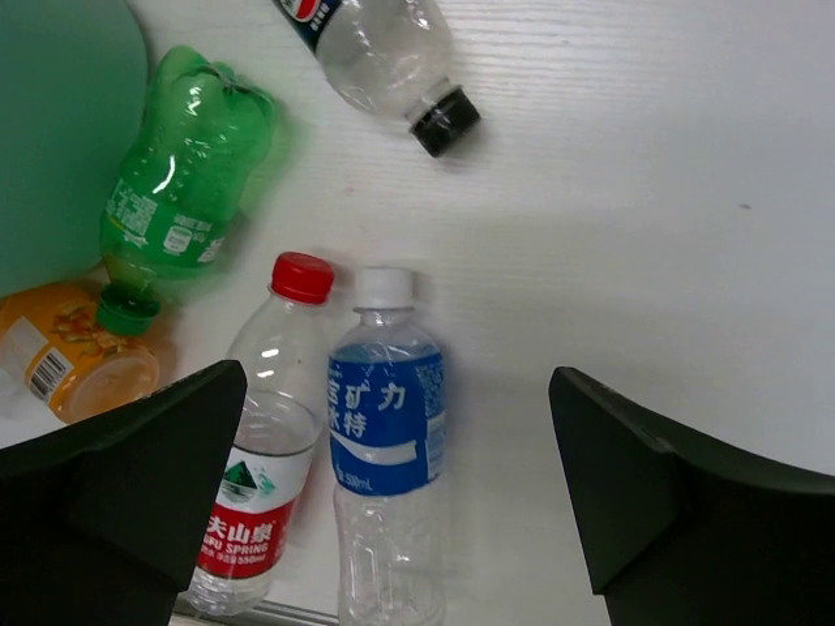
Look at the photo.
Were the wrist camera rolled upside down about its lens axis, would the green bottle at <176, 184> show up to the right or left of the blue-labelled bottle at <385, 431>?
right

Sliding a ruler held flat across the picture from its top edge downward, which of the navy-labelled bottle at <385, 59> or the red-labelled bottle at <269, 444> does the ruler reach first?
the navy-labelled bottle

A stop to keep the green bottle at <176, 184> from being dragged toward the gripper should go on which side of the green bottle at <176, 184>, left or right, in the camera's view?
right

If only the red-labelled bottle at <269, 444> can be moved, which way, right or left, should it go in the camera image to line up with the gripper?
right

